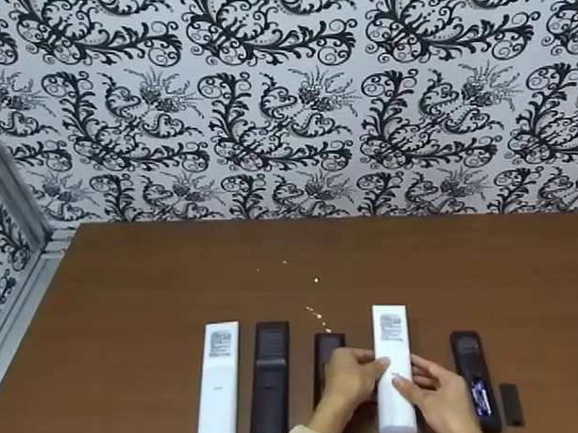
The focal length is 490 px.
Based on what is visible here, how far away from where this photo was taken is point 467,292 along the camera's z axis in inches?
30.97

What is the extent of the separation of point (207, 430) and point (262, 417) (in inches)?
2.82

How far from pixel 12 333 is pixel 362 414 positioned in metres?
0.573

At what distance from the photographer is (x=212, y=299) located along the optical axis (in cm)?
80.5

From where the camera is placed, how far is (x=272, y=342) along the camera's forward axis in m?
0.722

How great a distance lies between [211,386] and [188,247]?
301 mm

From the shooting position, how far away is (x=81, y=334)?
77.8 cm

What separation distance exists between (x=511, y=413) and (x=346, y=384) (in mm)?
245

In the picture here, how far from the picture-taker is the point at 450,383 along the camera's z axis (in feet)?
1.967

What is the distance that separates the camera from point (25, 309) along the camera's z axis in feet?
2.781

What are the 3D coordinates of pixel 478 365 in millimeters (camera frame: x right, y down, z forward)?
(264, 208, 667)

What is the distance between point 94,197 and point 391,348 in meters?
0.592

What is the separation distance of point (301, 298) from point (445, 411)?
0.965 feet

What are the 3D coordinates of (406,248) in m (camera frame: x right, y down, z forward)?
(0.209, 0.056, 0.853)

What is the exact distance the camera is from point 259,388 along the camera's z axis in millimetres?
677

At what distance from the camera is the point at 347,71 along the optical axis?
0.680m

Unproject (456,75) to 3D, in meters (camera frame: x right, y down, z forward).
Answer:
(0.239, -0.202, 0.677)

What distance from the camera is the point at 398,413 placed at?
618mm
